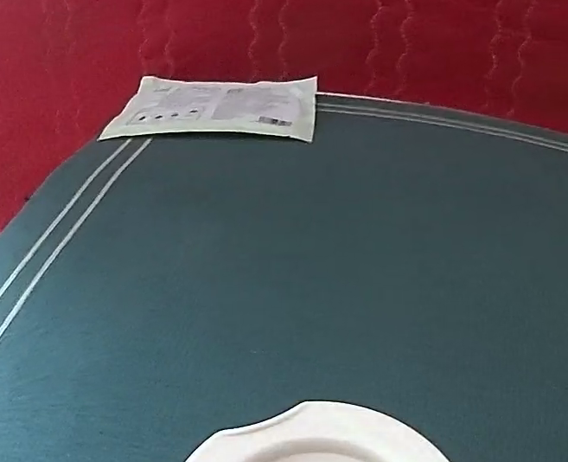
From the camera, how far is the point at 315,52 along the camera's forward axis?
0.436 meters

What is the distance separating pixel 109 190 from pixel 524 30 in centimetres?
34.2

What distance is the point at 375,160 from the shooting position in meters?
0.327

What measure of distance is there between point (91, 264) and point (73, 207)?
59mm

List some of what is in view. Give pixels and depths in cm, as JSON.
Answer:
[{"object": "green tablecloth", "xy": [322, 281], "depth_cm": 22.4}, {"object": "printed leaflet", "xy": [219, 110], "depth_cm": 37.4}]

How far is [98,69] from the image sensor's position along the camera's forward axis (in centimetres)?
47.0

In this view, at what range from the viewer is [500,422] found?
162 millimetres

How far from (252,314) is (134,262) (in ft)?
0.213

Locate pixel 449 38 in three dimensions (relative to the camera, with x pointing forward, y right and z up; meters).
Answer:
(0.412, 0.131, 0.166)

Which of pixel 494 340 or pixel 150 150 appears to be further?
pixel 150 150

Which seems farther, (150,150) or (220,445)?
(150,150)

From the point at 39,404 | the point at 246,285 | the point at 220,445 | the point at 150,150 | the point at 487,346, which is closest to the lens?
the point at 220,445

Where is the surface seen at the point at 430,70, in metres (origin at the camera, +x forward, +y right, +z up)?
(0.427, 0.117, 0.140)

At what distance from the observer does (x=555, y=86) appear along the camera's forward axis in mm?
410

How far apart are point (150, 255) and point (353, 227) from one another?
9.7 cm

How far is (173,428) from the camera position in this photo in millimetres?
160

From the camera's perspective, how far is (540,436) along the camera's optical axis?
0.157 meters

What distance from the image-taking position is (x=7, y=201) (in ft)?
1.811
